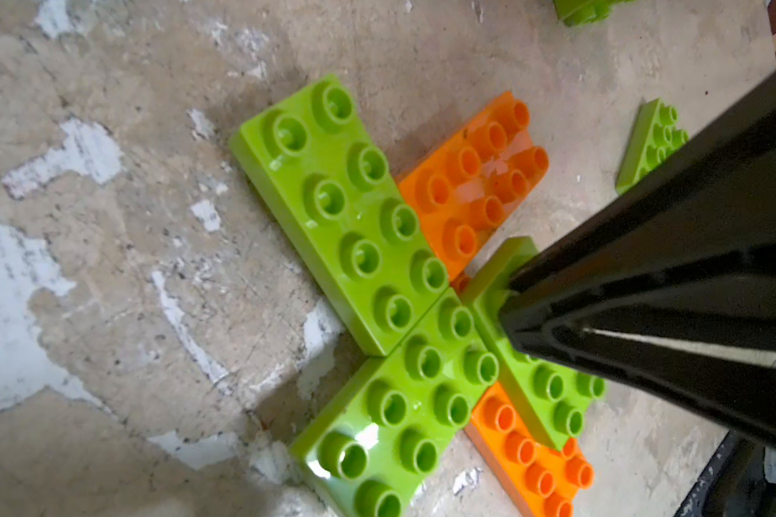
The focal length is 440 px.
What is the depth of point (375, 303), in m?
0.115
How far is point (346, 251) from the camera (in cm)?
10.8
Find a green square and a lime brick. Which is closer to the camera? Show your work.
Green square: at (311, 159), depth ≈ 10.7 cm
Lime brick: at (550, 391), depth ≈ 14.9 cm
Comparison: 10.7 < 14.9
Answer: green square
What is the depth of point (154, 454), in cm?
10.1
